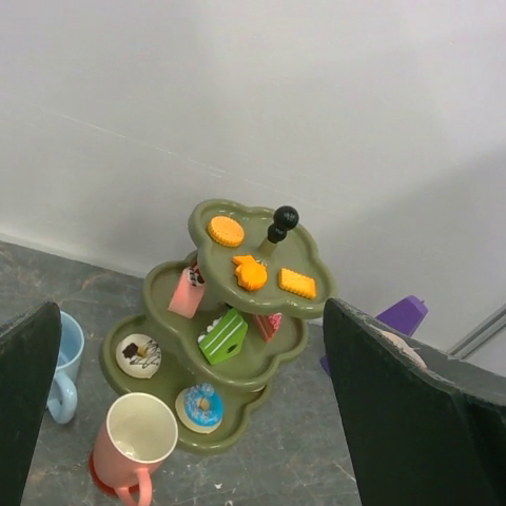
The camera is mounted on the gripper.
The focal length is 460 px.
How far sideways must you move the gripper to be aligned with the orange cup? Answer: 6.5 cm left, more or less.
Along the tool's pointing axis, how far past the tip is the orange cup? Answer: 9.1 cm along the approach axis.
